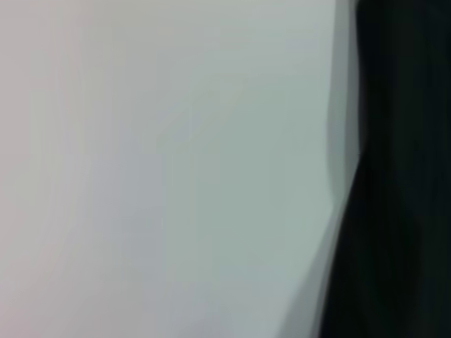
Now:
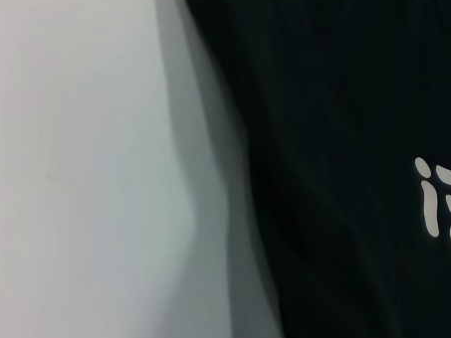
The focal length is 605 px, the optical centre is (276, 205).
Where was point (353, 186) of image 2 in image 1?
[445, 202]
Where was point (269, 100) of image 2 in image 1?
[401, 110]
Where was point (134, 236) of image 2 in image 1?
[283, 184]
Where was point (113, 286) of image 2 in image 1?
[262, 217]
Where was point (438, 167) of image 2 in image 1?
out of view
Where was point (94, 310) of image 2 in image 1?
[247, 229]
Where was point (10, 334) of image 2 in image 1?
[195, 226]
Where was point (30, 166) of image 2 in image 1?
[229, 107]
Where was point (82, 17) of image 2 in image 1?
[283, 3]
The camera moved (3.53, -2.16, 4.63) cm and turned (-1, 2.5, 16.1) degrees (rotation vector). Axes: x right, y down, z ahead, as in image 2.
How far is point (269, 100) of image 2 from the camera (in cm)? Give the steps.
Match in image 1: (401, 110)
Lens distortion: small
Without the rotation = (401, 110) rotated by (1, -2.5, -16.1) degrees = (342, 73)
Shift in x = 342 − 269 = 73 px
Pixels from centre = 342 − 276 = 66 px
Depth = (focal length × move right − pixels from centre × move ahead) / shift = (605 × 3.53 − 66 × 4.63) / 73 = (2135.65 − 305.58) / 73 = 1830.07 / 73 = 25.1 cm
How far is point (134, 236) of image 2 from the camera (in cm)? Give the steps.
Match in image 1: (283, 184)
Lens distortion: small
Without the rotation = (283, 184) rotated by (1, -2.5, -16.1) degrees = (249, 176)
Shift in x = 249 − 134 = 115 px
Pixels from centre = 249 − 276 = -27 px
Depth = (focal length × move right − pixels from centre × move ahead) / shift = (605 × 3.53 − (-27) × 4.63) / 115 = (2135.65 − (-125.01)) / 115 = 2260.66 / 115 = 19.7 cm
